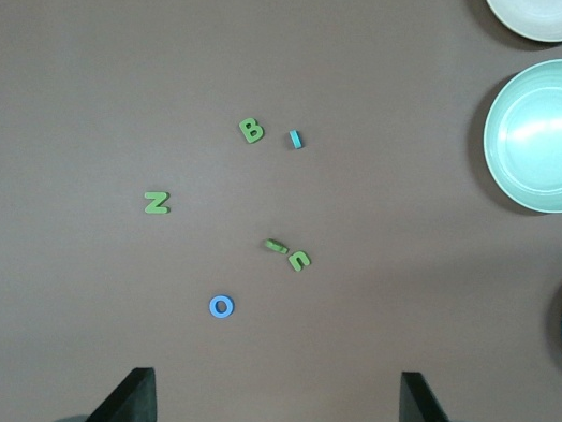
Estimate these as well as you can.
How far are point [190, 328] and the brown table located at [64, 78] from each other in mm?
388
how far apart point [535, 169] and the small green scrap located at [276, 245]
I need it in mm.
371
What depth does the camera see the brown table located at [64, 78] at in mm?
598
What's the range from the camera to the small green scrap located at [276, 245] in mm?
581
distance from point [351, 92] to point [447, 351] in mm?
390
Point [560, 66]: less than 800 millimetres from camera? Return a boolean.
true
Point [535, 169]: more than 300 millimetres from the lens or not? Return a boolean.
true
